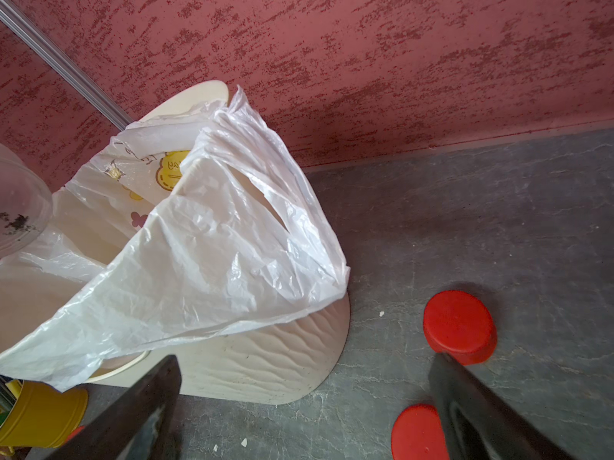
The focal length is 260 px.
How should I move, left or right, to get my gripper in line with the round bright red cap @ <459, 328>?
Right.

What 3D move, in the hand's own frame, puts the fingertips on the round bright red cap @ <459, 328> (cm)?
16.3cm to the right, 12.3cm down and 13.6cm forward.

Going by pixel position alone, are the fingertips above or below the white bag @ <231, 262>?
Below.

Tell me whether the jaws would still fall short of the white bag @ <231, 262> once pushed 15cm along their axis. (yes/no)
No.

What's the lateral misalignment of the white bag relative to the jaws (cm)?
4.4cm to the left.

